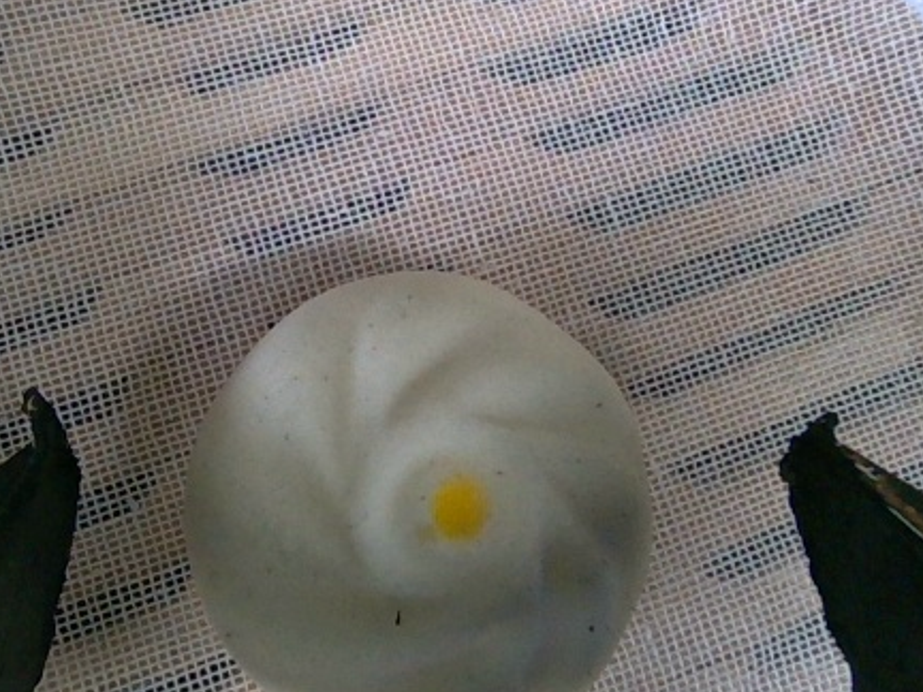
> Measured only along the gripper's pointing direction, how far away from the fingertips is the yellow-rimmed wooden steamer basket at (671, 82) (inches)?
2.1
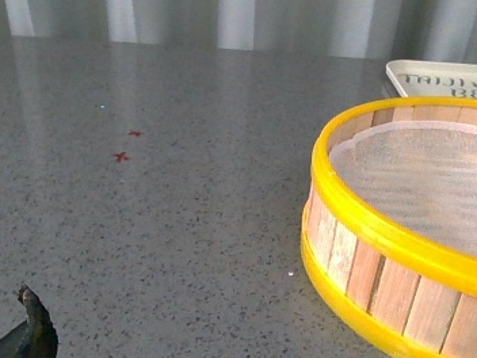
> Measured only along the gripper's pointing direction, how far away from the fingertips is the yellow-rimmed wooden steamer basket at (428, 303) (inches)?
4.3
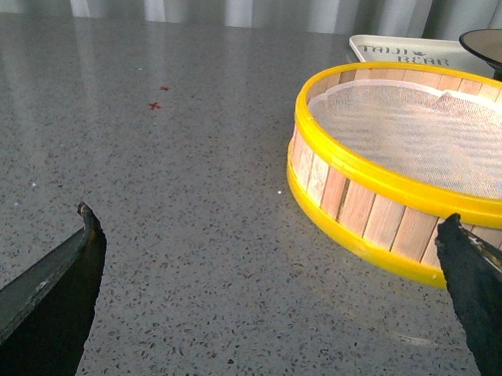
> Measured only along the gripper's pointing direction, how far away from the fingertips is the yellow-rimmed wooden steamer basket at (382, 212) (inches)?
4.2
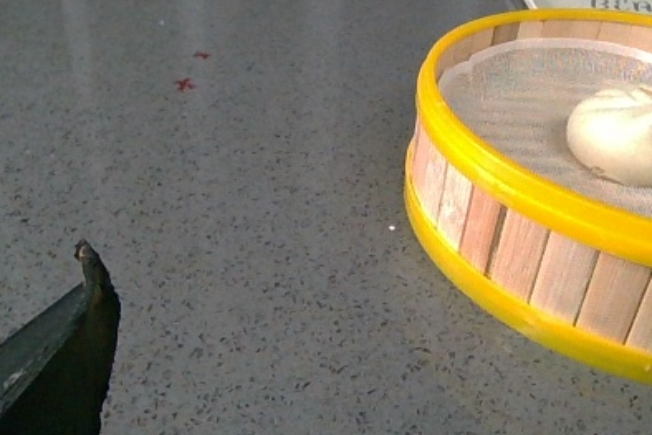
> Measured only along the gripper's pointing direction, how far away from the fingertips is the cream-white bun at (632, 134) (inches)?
7.0
